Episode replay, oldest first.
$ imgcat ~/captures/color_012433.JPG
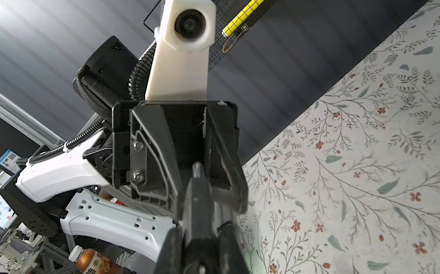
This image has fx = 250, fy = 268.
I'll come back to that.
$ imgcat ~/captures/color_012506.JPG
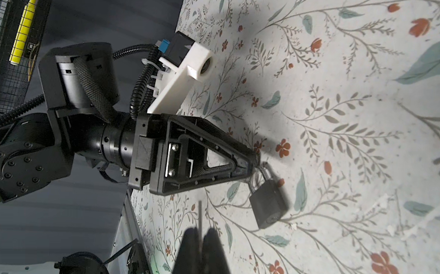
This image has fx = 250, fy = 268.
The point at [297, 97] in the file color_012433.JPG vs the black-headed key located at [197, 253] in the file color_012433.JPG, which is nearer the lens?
The black-headed key located at [197, 253] in the file color_012433.JPG is closer.
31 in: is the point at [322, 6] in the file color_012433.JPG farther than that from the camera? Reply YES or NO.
NO
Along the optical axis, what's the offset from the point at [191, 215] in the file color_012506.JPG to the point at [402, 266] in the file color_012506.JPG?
-8.5 in, approximately.
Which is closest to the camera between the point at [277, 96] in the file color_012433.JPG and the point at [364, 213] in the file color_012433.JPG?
The point at [364, 213] in the file color_012433.JPG.
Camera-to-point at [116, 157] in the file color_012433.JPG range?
Depth: 7.2 in.
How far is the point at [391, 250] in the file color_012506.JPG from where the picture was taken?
Roughly 6.3 in from the viewpoint.
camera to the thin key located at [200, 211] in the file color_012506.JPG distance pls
It's about 13.8 in away.
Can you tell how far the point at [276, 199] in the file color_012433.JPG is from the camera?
21.6 in or so.
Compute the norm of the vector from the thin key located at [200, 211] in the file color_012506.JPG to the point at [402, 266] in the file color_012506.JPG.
I'd say 9.2 in.
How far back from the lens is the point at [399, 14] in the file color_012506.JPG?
Its depth is about 6.7 in.
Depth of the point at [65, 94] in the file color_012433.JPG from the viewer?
Estimated at 25.0 in.
